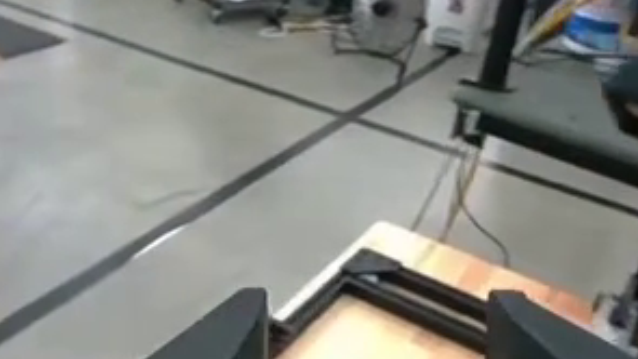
Determine whether pixel (x=232, y=137) is positioned at a distance of less than 1 m from the camera. Return a boolean.
Answer: False
Tell me the distance from the viewpoint to pixel (x=74, y=130).
Answer: 3.02 m
hey which is further back, pixel (x=375, y=219) or pixel (x=100, y=83)
Answer: Pixel (x=100, y=83)
Along the viewing direction, how far away is pixel (x=20, y=137)?
Answer: 2.93 m
